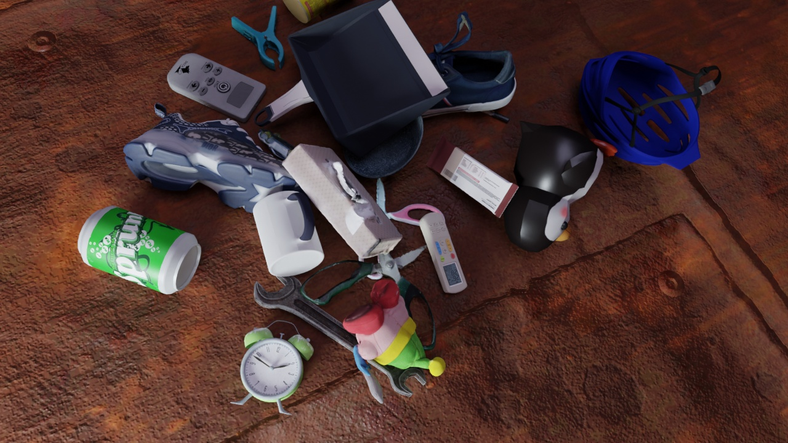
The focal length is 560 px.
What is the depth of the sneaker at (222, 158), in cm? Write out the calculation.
Opposite edges: (126, 143), (300, 190)
Actual size across the line of sight: about 26.9 cm
Size in the image = sqrt((300 - 126)^2 + (190 - 143)^2) = 180 px
Distance from the camera = focal length * actual size / size in the image = 560 * 26.9 / 180 = 83.7 cm
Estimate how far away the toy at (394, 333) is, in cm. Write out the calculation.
Opposite edges: (378, 280), (438, 376)
Actual size across the line of sight: about 15.0 cm
Size in the image = sqrt((438 - 378)^2 + (376 - 280)^2) = 113 px
Distance from the camera = focal length * actual size / size in the image = 560 * 15.0 / 113 = 74.3 cm
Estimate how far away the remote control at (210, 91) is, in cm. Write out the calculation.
Opposite edges: (172, 66), (257, 105)
Actual size across the line of sight: about 15.3 cm
Size in the image = sqrt((257 - 172)^2 + (105 - 66)^2) = 94 px
Distance from the camera = focal length * actual size / size in the image = 560 * 15.3 / 94 = 91.1 cm
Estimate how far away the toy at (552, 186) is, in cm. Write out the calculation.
Opposite edges: (560, 125), (536, 252)
Actual size across the line of sight: about 19.4 cm
Size in the image = sqrt((560 - 536)^2 + (252 - 125)^2) = 129 px
Distance from the camera = focal length * actual size / size in the image = 560 * 19.4 / 129 = 84.2 cm
